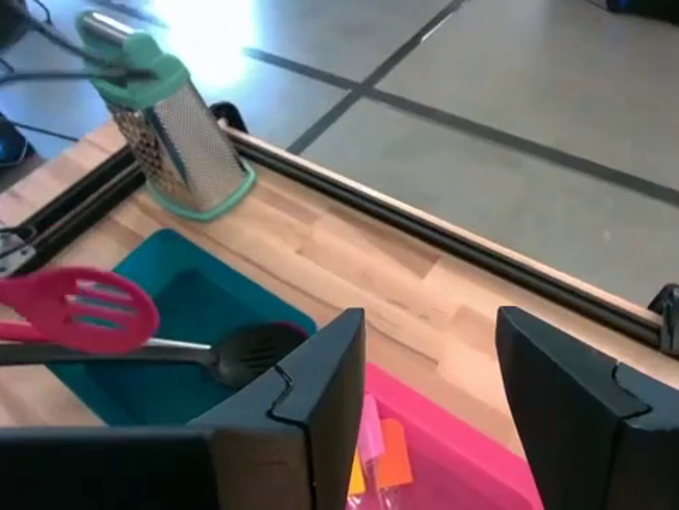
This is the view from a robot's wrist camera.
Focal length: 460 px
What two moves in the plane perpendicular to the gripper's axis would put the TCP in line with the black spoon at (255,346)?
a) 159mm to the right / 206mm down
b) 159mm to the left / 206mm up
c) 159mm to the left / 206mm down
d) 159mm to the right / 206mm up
c

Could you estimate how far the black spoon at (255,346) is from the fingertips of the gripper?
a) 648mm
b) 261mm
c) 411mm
c

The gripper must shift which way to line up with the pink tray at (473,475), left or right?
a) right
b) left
a

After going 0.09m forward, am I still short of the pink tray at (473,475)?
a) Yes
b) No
a

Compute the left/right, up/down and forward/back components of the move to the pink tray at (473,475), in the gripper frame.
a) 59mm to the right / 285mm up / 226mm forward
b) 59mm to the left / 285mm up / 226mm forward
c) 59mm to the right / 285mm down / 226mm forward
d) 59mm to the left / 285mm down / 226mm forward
c

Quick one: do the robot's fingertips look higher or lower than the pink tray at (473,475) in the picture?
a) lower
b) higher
b

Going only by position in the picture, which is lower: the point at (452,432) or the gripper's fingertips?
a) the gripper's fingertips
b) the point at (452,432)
b

